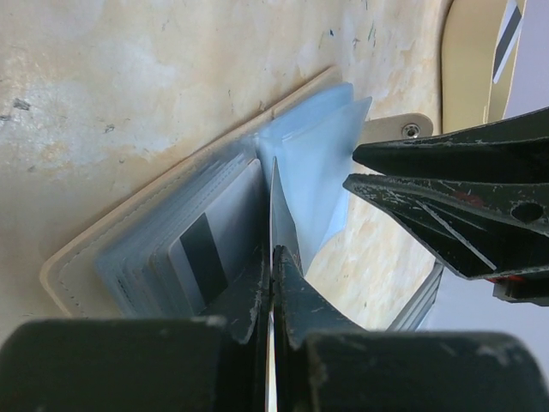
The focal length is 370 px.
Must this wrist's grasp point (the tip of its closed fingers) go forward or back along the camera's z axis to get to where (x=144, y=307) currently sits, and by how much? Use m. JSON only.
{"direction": "back", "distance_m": 0.039}

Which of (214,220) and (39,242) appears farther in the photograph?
(214,220)

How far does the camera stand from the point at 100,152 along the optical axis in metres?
0.103

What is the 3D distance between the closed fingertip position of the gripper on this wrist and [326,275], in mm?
114

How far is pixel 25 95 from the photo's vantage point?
0.278ft

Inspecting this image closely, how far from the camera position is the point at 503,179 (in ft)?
0.539

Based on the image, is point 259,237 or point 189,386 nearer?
point 189,386

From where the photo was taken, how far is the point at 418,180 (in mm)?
159

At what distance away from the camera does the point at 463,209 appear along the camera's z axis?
5.67 inches

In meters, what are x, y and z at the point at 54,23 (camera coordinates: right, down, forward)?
(-0.052, -0.043, 0.085)

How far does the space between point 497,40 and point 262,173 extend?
254 mm

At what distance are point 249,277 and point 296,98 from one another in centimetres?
9.3

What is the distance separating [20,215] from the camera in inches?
3.57

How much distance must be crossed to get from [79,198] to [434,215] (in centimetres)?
13.9

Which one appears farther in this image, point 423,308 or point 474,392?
point 423,308

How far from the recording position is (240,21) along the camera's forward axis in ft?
0.429

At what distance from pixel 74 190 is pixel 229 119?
0.203ft

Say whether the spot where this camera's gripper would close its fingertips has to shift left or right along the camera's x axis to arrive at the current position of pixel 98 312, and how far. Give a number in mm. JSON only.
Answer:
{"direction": "left", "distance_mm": 52}

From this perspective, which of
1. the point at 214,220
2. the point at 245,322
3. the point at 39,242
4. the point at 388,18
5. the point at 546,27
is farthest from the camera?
the point at 546,27

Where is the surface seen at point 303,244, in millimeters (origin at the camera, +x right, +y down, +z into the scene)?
(15, 20, 196)

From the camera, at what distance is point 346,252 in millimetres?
271

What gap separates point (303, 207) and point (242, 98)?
2.64 inches

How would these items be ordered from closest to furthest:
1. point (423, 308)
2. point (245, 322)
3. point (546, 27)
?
point (245, 322)
point (546, 27)
point (423, 308)

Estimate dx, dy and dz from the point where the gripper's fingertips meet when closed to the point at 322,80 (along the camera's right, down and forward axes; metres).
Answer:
(0.025, -0.081, 0.032)

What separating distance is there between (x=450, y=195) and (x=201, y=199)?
0.097 meters

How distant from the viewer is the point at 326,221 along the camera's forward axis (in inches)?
8.27

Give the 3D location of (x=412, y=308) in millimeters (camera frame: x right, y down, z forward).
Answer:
(199, 148, 535)
